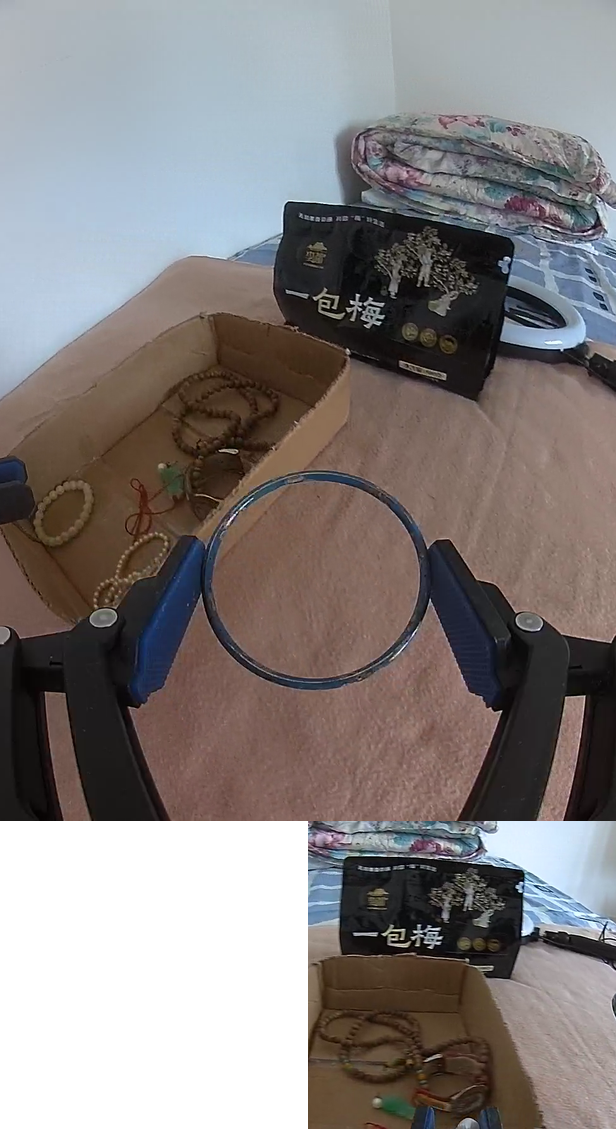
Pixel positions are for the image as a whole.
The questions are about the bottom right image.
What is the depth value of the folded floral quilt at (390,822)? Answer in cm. That's 103.7 cm.
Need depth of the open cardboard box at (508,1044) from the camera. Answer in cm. Maybe 24.1 cm.
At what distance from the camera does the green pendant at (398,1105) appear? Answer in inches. 9.3 in or so.
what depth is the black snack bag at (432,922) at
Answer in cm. Looks like 41.4 cm.
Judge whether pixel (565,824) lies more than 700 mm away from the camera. yes
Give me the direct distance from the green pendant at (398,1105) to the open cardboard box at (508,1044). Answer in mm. Around 99 mm.
